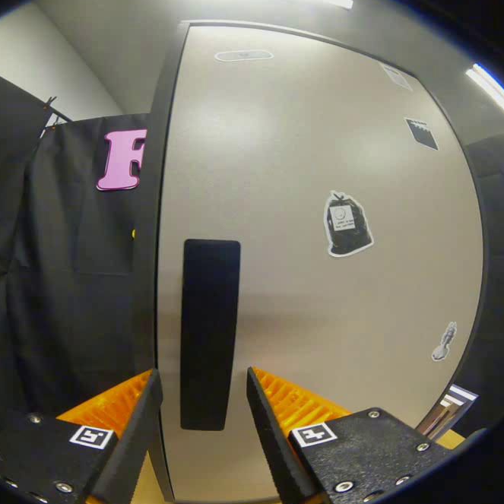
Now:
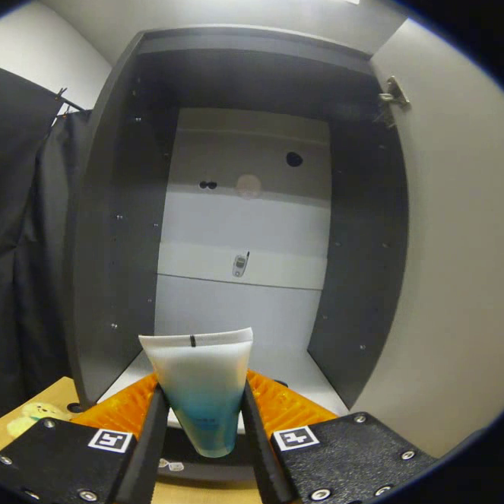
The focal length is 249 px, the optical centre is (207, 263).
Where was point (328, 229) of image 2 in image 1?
hidden
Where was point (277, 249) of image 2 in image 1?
hidden
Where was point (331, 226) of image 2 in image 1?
hidden
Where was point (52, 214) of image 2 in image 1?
[48, 235]
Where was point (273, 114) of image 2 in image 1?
hidden
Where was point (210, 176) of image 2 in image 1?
hidden
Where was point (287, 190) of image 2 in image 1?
hidden
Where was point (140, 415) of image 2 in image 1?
on the gripper
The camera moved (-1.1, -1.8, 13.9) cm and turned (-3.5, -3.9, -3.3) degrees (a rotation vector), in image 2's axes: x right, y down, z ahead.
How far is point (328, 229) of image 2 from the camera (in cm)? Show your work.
Same point in image 1: hidden, so can't triangulate
Depth by eye ≈ 46.1 cm
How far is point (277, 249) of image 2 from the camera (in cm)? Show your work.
Same point in image 1: hidden, so can't triangulate
Depth by eye ≈ 47.2 cm
